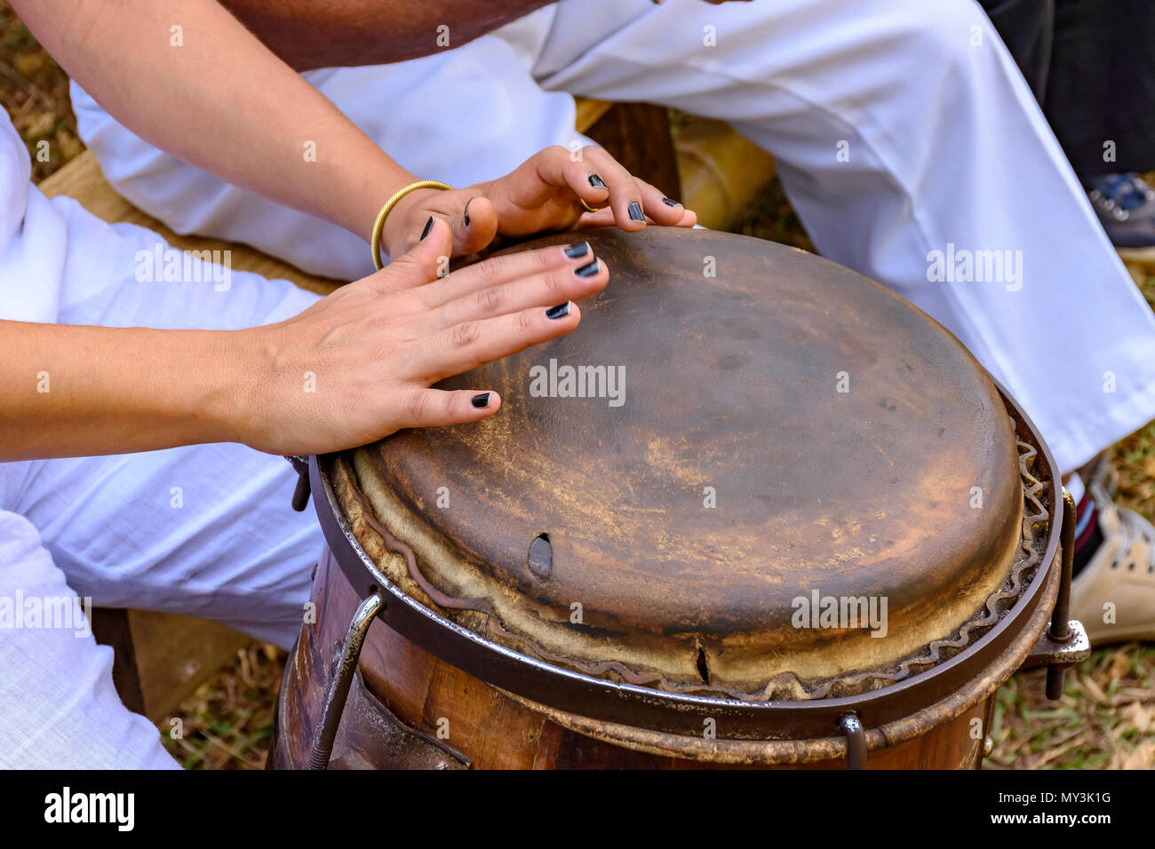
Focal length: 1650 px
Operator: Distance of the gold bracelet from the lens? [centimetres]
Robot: around 87.2 centimetres
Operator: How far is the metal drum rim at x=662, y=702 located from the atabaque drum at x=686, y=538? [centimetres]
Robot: around 6.7 centimetres
